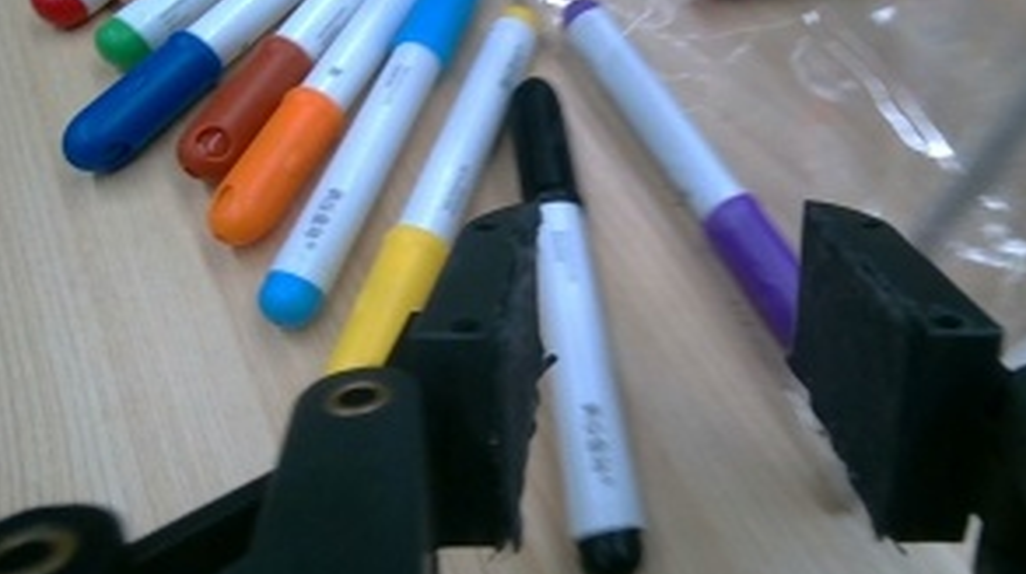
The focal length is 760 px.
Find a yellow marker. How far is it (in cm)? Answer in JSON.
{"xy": [418, 243], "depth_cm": 18.7}
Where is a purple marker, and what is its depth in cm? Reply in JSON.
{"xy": [751, 250], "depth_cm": 19.3}
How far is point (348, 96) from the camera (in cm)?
21.4
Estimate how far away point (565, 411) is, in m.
0.170
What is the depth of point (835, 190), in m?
0.225
